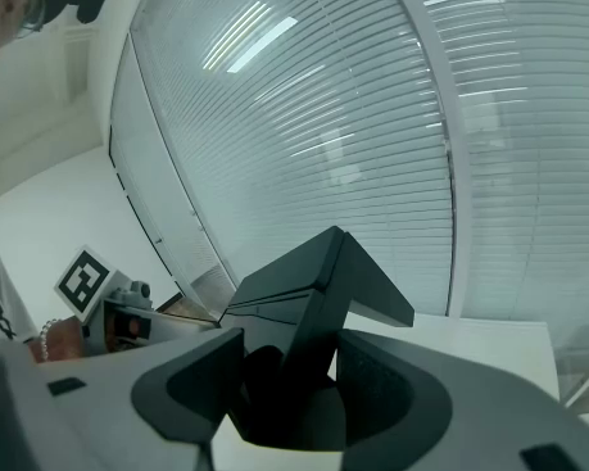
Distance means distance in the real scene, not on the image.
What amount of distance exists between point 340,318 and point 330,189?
1.473ft

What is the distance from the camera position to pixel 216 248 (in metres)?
1.077

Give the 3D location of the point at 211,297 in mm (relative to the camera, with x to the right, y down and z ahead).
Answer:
(-764, 561, 1648)

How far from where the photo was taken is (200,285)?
1670 mm

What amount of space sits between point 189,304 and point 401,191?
9.933 feet

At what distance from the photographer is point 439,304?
0.473 metres

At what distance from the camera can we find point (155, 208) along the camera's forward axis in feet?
4.785

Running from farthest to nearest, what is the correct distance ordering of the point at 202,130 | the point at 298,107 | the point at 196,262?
the point at 196,262 > the point at 202,130 > the point at 298,107

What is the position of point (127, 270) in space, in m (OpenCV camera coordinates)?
(-2.319, 0.469, 2.190)

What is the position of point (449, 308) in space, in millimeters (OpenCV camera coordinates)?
(414, 193, 416)

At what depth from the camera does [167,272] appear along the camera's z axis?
2.614 meters

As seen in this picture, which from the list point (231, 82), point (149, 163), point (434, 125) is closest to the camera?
point (434, 125)

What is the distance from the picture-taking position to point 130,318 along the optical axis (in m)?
0.137

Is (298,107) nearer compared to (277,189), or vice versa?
(298,107)

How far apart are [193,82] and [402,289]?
1031 millimetres

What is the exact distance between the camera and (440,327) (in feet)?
1.352

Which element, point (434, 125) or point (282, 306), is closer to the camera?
point (282, 306)

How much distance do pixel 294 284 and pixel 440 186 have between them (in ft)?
1.365

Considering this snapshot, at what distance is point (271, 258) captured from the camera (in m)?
0.822

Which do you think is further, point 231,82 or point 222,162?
point 222,162

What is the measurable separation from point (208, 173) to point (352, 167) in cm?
62.4

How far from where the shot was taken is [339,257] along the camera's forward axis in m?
0.116

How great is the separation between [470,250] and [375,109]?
0.368 meters
